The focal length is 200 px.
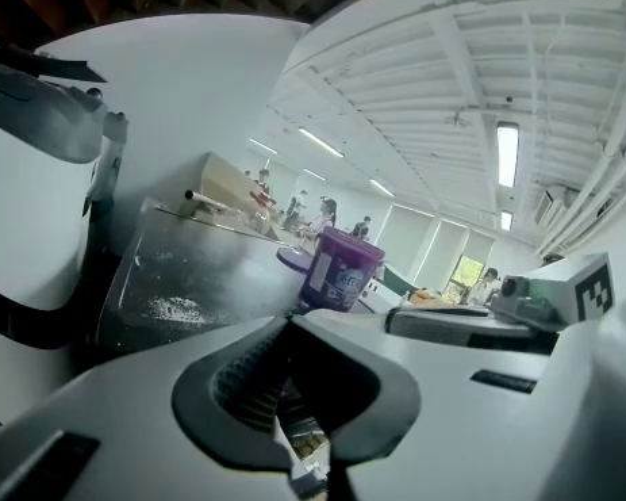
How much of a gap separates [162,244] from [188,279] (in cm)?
12.6

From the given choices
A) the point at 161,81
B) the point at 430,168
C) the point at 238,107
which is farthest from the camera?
the point at 430,168

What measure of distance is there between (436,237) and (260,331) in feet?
19.279

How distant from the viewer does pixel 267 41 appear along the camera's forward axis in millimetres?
1052

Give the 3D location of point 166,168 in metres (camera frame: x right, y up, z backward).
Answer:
(-1.017, 0.550, -1.132)

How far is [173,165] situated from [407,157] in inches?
147.17

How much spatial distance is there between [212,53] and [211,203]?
3.729 feet

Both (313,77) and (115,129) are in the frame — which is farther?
(313,77)

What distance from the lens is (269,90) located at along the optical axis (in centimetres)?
130.4

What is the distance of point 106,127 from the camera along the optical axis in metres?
0.504

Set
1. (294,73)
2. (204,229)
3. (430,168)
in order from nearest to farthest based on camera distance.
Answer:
(204,229), (294,73), (430,168)

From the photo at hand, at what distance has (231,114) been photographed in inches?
48.30

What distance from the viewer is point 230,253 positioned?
49.4 centimetres

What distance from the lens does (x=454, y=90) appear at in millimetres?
1424

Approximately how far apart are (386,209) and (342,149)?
202.7 cm

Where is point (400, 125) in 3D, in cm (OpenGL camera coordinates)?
(130.9, 173.2, -250.7)

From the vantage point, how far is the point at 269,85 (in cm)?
128.5

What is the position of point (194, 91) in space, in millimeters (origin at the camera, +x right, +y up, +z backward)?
(-786, 1057, -974)

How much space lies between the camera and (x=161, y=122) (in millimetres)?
956

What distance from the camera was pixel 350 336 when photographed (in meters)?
0.091

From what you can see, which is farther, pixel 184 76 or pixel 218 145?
pixel 218 145

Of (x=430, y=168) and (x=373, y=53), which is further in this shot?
(x=430, y=168)

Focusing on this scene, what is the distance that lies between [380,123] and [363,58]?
1.299 meters
